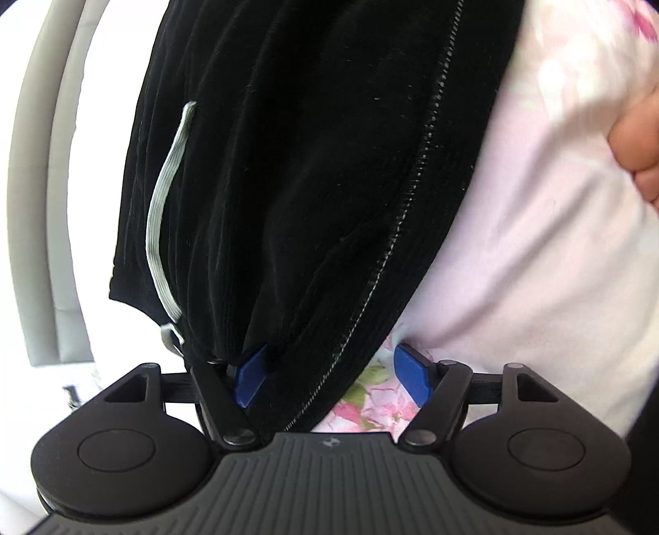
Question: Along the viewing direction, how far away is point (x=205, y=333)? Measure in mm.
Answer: roughly 244 mm

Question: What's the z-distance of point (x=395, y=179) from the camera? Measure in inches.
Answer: roughly 4.9 in

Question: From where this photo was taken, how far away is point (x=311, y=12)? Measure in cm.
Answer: roughly 12.0 cm

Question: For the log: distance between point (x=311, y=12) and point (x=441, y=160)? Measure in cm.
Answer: roughly 11.0 cm

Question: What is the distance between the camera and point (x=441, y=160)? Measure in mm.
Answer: roughly 112 mm

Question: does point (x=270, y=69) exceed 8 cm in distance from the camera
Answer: yes

